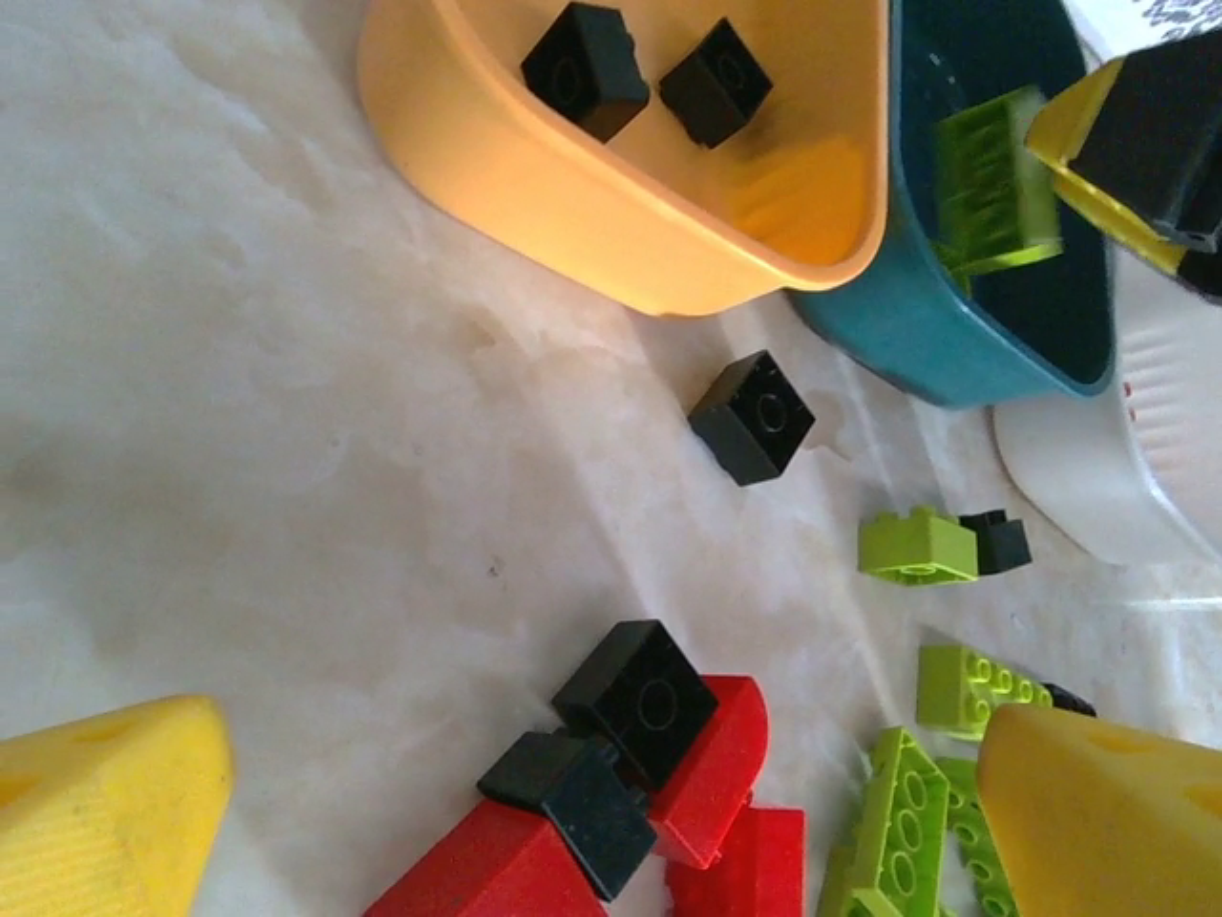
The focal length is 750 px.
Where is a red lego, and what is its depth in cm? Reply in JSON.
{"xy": [697, 803], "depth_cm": 18.9}
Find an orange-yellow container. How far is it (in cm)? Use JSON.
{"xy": [676, 228], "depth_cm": 18.6}
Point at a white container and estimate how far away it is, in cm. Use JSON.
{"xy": [1121, 467], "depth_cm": 32.7}
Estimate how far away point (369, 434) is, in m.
0.193
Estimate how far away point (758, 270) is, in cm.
19.8
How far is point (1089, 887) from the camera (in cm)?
7.5
